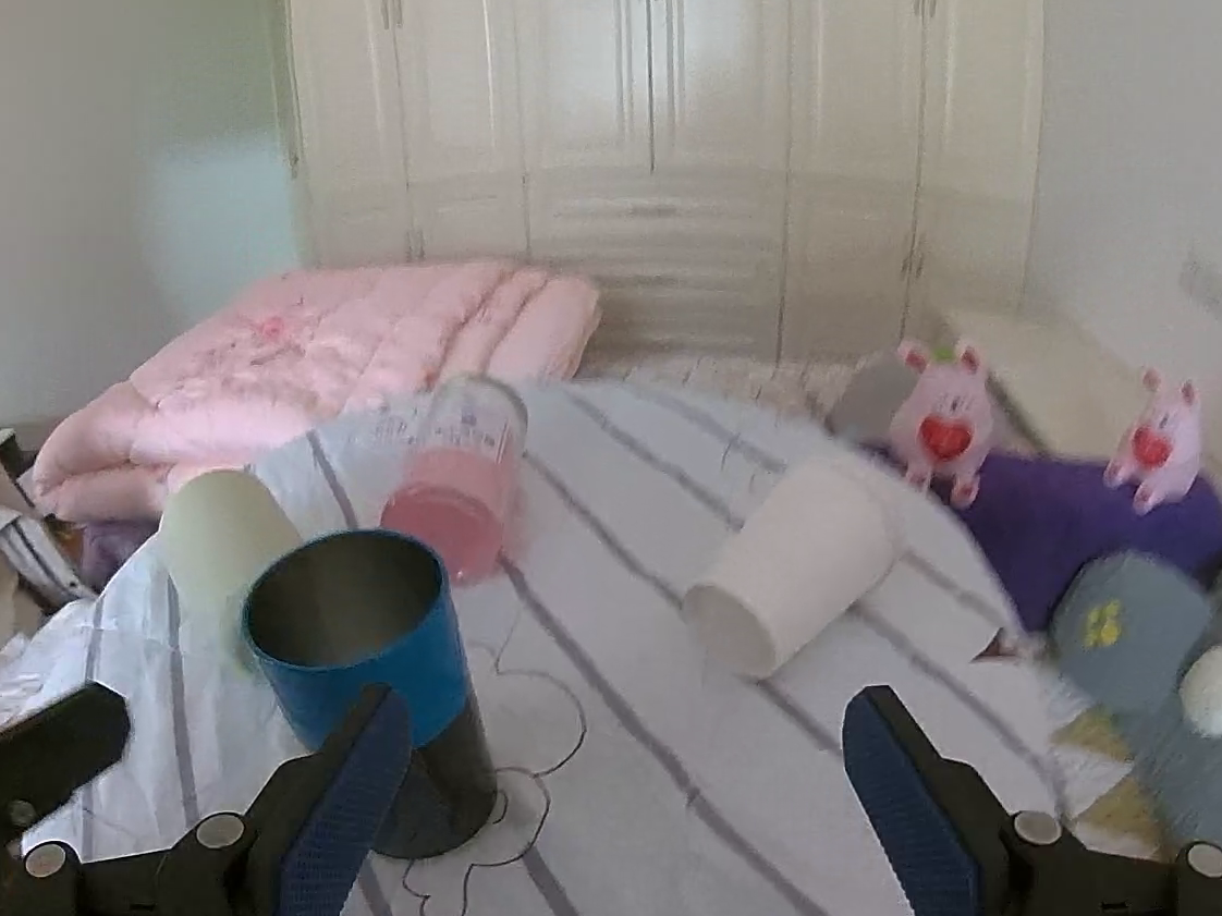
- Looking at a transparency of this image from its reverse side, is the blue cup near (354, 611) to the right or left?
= right
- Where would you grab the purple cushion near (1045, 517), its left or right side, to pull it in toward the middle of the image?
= left
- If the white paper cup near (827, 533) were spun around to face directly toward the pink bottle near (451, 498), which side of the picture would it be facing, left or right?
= left
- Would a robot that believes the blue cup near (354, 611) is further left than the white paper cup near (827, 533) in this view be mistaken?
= no
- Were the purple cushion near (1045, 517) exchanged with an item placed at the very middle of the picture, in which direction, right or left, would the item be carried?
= right
